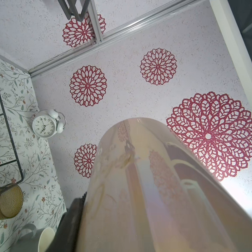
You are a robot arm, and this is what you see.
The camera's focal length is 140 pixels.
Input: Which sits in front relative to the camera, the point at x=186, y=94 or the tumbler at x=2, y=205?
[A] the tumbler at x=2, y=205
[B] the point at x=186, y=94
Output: A
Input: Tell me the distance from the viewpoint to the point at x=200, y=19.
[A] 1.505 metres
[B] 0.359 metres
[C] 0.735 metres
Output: C
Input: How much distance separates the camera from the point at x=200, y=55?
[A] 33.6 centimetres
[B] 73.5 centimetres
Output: B
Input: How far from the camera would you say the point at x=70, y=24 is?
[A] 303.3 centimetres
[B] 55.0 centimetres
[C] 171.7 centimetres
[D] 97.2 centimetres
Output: B
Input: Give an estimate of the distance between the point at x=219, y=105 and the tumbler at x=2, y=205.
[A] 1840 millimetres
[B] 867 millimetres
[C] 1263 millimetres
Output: B
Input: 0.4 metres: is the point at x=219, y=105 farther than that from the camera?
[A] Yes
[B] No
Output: A
